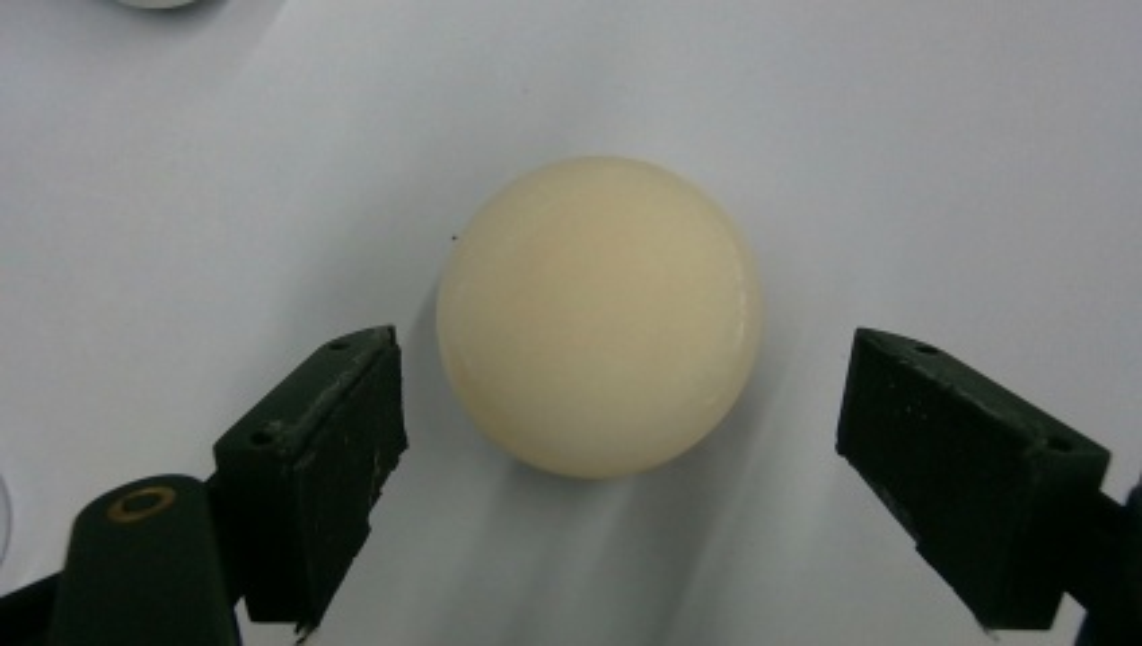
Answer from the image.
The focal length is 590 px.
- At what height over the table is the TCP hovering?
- ~1.3 in.
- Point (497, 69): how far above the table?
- ~0.0 in.
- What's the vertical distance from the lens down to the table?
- ~5.8 in.
